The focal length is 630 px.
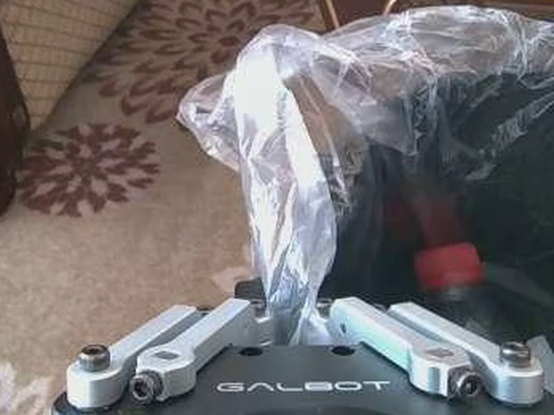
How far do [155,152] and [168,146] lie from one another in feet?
0.077

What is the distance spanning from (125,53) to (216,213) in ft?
1.587

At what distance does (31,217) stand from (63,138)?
180 millimetres

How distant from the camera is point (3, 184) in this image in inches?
33.63

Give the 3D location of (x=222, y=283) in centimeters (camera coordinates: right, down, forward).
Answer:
(-6.8, 9.3, 79.1)

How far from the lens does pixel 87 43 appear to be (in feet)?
3.488

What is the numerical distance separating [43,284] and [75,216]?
122mm

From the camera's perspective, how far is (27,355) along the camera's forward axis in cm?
71.6

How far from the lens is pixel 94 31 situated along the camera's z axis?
1082mm

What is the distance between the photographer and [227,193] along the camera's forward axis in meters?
0.908

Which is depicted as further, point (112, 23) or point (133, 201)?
point (112, 23)

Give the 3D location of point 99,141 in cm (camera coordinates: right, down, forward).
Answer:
(-28.5, -10.7, 99.7)

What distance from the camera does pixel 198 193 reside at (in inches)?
35.74

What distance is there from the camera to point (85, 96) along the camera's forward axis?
108.7 cm

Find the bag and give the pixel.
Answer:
[280,157]

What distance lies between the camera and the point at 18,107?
865mm
